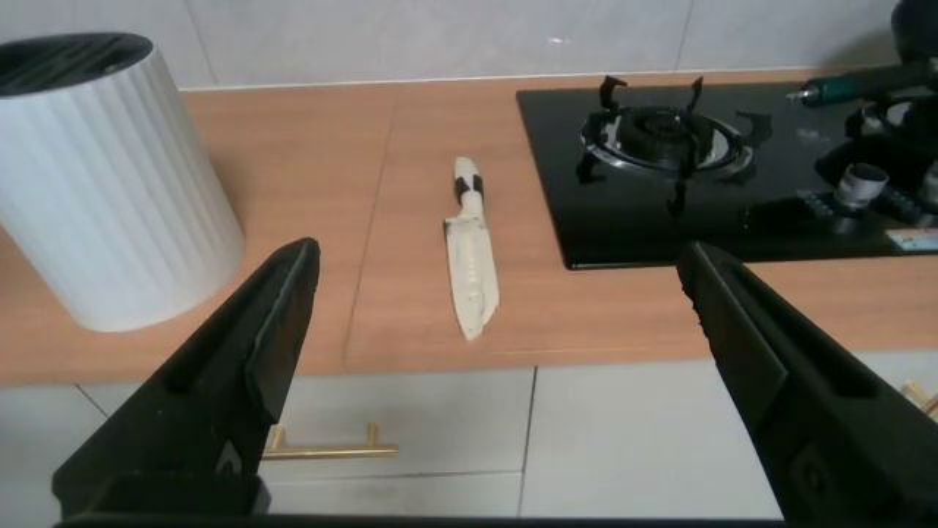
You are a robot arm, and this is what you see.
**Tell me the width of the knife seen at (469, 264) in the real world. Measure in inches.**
1.6

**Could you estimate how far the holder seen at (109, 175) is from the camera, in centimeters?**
33.2

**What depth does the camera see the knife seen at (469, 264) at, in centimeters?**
43.6

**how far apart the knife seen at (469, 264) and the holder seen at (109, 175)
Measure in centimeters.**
28.0

